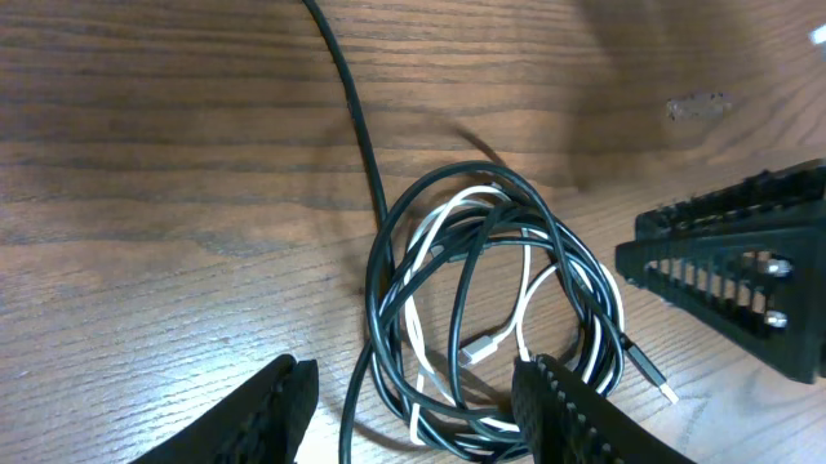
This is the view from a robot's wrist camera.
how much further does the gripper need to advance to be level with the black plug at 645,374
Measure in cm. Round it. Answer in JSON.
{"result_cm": 15}
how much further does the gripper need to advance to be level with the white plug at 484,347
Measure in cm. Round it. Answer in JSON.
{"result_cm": 10}
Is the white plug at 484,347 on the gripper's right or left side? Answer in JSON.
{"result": "right"}
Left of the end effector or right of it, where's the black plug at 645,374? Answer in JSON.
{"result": "right"}
